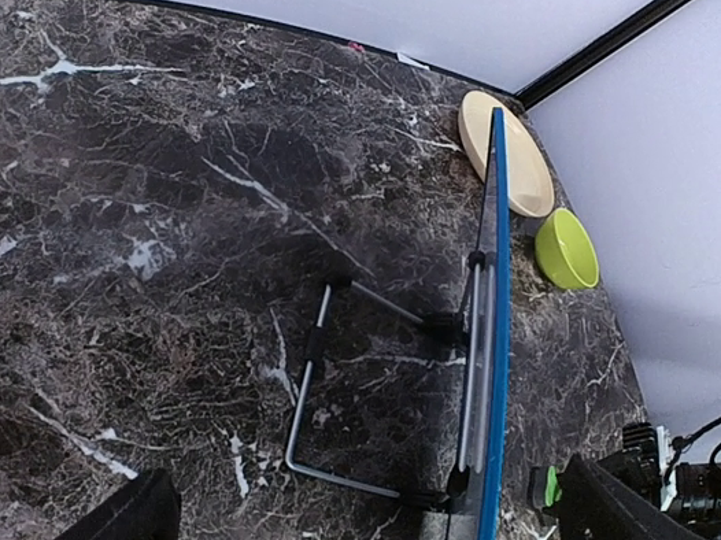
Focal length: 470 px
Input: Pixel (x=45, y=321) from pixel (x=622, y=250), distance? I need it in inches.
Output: 33.7 inches
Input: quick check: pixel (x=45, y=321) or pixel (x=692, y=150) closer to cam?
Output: pixel (x=45, y=321)
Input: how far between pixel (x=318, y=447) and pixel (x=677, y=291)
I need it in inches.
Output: 27.7 inches
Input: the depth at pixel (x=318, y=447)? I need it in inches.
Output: 12.1 inches
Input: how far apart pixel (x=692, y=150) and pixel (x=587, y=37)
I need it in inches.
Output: 10.9 inches
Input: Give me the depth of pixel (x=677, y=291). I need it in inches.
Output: 27.3 inches
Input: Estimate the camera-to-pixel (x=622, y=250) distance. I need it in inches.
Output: 30.2 inches
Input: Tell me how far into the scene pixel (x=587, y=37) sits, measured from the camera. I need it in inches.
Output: 28.0 inches
